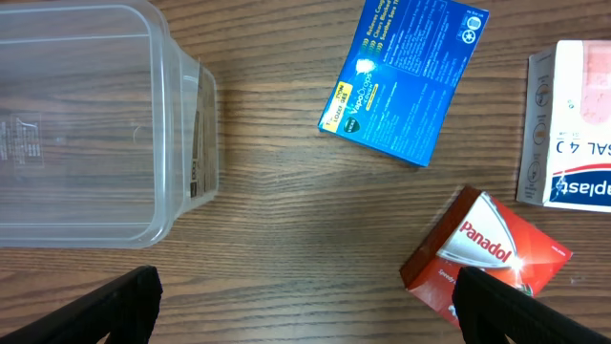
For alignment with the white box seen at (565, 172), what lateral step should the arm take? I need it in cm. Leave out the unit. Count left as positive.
-16.6
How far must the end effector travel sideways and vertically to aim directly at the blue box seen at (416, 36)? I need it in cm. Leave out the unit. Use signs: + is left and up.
[-7.7, 6.7]
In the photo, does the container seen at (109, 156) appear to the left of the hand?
Yes.
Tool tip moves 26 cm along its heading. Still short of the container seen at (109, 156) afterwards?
No.
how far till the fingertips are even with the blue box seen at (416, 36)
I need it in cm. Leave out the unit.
15.8
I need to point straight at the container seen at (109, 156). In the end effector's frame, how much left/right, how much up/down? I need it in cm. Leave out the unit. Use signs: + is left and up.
[17.4, -3.1]
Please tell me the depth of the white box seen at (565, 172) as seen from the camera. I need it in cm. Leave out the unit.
19.5
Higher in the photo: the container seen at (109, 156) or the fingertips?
The container seen at (109, 156).
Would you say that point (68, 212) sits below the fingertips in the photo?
No.
